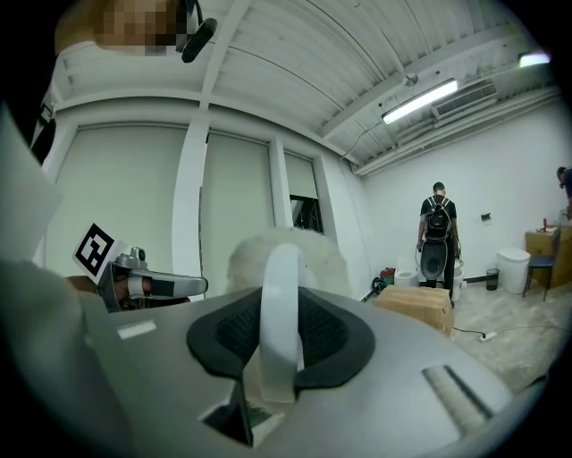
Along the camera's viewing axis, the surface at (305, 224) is two hundred fourteen centimetres out.
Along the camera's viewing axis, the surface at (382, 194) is two hundred fifty-eight centimetres out.
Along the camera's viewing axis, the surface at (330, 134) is one hundred eighty-two centimetres out.
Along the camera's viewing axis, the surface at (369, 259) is two hundred thirty-six centimetres out.
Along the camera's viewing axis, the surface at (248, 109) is one hundred thirty-one centimetres out.
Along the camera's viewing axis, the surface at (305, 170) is two hundred thirteen centimetres out.
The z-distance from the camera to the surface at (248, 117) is one hundred forty-four centimetres.
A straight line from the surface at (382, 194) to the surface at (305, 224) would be one hundred ninety-nine centimetres long.
